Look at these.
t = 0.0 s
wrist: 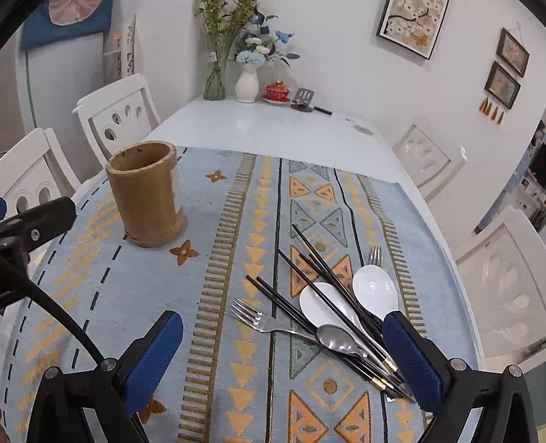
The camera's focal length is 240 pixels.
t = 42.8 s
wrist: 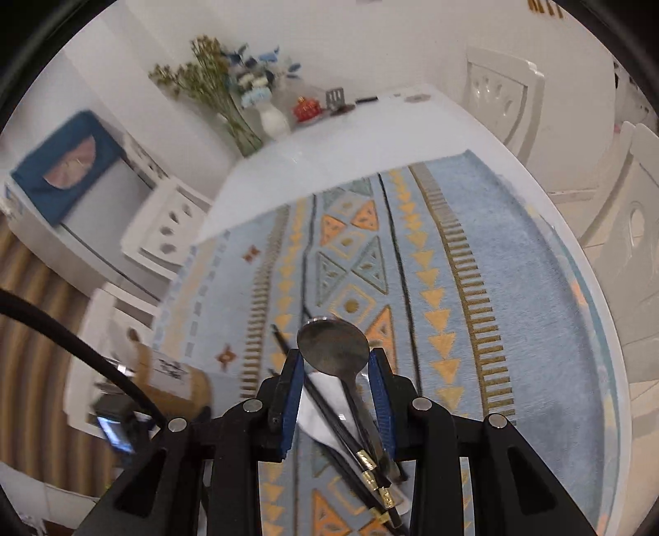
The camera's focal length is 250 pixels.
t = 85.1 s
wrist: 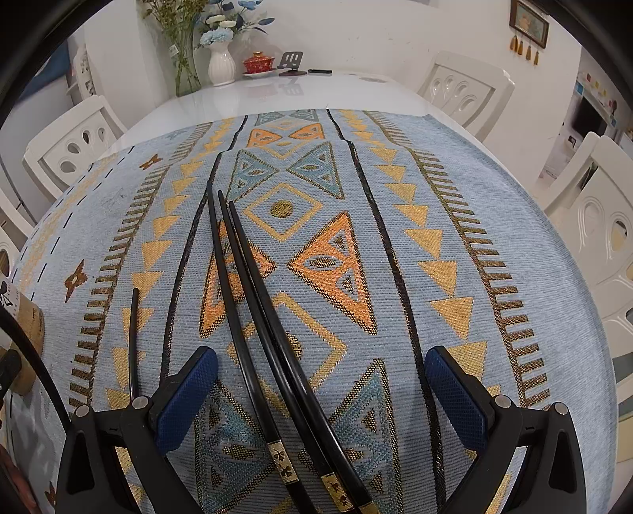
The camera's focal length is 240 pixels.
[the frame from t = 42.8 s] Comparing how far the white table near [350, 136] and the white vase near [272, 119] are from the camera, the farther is the white vase.
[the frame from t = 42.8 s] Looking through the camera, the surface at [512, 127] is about 38.2 centimeters away.
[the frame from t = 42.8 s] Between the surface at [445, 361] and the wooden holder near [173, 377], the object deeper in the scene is the wooden holder near [173, 377].
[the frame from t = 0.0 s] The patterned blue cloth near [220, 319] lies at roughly 24.9 centimeters from the camera.
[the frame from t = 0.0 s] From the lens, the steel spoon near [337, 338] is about 23.7 centimeters away.
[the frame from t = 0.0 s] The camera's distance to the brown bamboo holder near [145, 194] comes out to 25.0 centimeters.
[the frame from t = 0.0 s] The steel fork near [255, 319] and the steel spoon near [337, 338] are 9.8 centimeters apart.
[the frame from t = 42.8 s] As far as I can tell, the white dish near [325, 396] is 25.1 centimeters from the camera.
